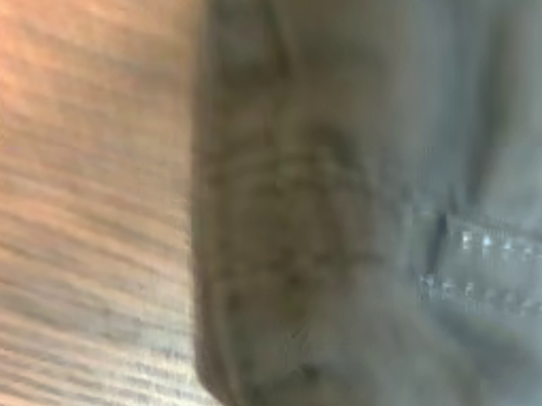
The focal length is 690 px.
| lens-to-spot at pixel (56,228) distance (m) | 0.149 |
| camera depth of the spot at pixel (145,141) (m) | 0.142 |
| depth to the spot at pixel (268,166) (m) | 0.138 |
| real distance the spot at pixel (56,228) to the spot at pixel (145,141) (m) | 0.026 |
| the spot at pixel (228,75) depth (m) | 0.135 |
| range to the spot at pixel (266,188) (m) | 0.139 |
| depth reading for the spot at pixel (475,230) (m) | 0.133 |
